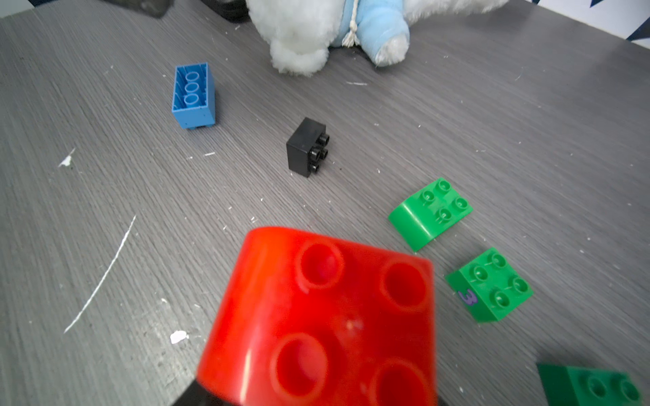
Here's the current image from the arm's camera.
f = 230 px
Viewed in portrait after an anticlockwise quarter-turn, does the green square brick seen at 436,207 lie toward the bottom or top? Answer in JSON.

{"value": "top"}

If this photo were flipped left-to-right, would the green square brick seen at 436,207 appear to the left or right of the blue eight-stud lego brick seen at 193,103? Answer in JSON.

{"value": "left"}

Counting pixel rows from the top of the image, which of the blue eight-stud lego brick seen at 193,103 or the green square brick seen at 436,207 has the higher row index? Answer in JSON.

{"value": "the green square brick"}

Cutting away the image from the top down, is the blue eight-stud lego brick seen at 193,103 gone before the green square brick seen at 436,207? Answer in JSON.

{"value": "yes"}

